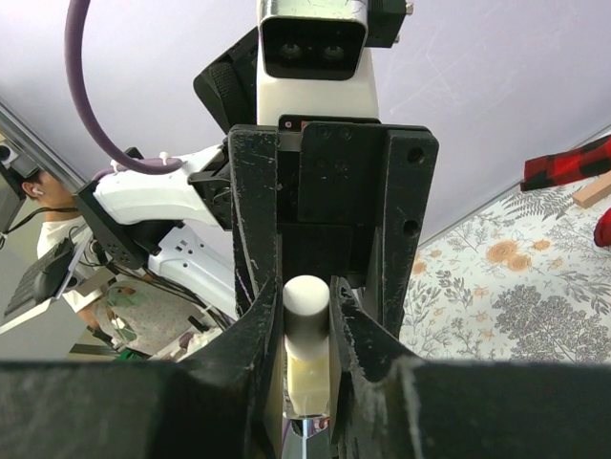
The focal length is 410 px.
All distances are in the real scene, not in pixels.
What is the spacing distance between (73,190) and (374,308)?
0.755m

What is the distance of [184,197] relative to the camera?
377mm

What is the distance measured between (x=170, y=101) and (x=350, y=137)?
0.609 meters

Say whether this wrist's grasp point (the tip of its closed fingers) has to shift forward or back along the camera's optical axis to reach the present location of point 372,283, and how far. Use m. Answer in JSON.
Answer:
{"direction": "forward", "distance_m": 0.041}

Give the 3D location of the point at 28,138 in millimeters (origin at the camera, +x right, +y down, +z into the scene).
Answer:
(-484, -159, 719)

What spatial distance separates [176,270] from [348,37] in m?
0.403

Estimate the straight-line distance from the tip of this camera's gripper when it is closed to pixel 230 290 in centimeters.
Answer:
38.0

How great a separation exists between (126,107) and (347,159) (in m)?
0.644

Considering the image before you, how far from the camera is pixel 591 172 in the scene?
598 mm

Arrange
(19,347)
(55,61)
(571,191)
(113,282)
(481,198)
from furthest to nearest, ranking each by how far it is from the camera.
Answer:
(19,347) > (113,282) > (481,198) > (55,61) > (571,191)

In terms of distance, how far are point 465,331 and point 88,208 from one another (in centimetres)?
48.3

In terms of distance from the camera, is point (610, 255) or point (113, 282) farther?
point (113, 282)

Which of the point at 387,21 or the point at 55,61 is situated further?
the point at 55,61

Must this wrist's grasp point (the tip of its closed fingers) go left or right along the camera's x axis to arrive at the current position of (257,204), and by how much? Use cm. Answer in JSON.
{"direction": "left", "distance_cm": 2.2}

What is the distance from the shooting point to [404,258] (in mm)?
182

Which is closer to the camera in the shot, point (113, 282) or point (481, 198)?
point (481, 198)

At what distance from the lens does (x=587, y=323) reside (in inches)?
17.32

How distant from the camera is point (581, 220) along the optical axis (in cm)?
55.1

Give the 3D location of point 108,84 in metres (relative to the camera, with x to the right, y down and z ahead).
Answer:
(-0.334, -0.245, 0.700)

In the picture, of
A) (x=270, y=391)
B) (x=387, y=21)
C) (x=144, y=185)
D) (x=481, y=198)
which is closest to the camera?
(x=270, y=391)

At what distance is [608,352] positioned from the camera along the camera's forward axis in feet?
1.328

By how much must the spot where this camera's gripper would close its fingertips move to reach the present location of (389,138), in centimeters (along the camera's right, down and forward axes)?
(3.6, -6.0, 3.2)

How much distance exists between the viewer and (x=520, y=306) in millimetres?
512

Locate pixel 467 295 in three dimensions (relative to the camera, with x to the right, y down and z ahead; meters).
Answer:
(0.231, 0.095, 0.585)

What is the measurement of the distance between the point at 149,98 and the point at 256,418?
747 mm

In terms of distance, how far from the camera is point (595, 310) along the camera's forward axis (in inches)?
17.55

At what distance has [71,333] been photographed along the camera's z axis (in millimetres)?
2367
